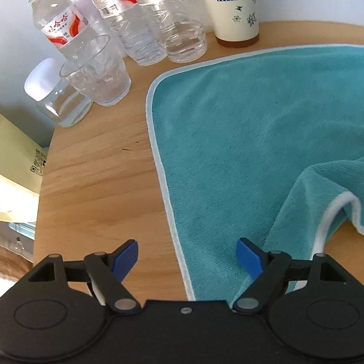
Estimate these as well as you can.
- Less than 10 centimetres from the camera: is that where the round wooden table @ (97, 182) is?
- no
- How far does the teal towel @ (256, 146) lie from the point of view of this shot?
- About 20.7 centimetres from the camera.
- the depth at the patterned cup @ (235, 20)?
- Approximately 22.0 centimetres.
- How much further away from here is the surface at (95, 141) than the surface at (161, 279)?
- Something like 9.4 centimetres.
- From the camera, how far is the surface at (301, 108)?
- I'd estimate 20.6 centimetres.
- What's the camera's distance to the surface at (106, 275)?
- 7.6 centimetres from the camera.
- Is the distance from the camera to the surface at (144, 120) greater than the distance to the surface at (279, 144)?
- yes
